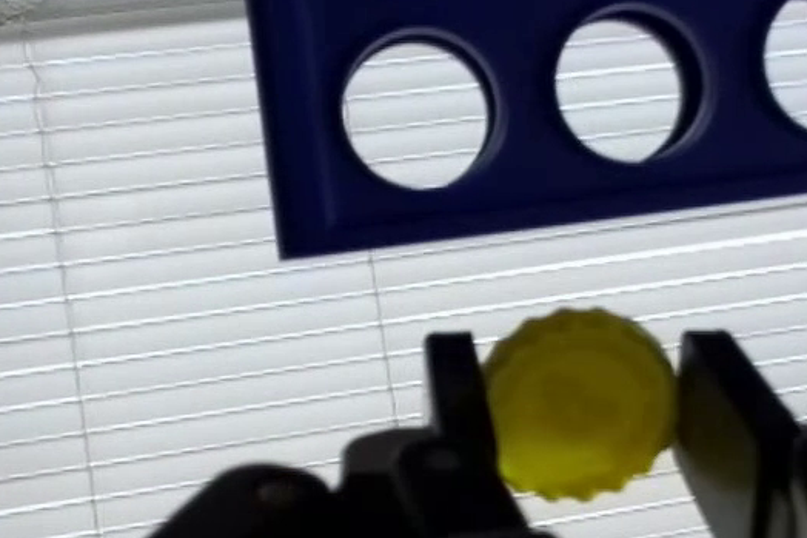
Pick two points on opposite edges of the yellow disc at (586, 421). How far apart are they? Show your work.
True size ≈ 2.7 cm
Edges: (568, 310), (598, 493)
Size in pixels = √((598 − 568)² + (493 − 310)²) = 185 px
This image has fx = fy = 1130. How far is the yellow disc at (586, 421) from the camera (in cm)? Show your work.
Distance = focal length × true size / size in pixels = 1130 × 2.7 / 185 = 16.5 cm
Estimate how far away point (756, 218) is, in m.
0.757
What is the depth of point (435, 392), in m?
0.148
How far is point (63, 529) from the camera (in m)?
0.693
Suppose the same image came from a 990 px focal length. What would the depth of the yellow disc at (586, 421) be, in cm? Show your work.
Distance = focal length × true size / size in pixels = 990 × 2.7 / 185 = 14.4 cm
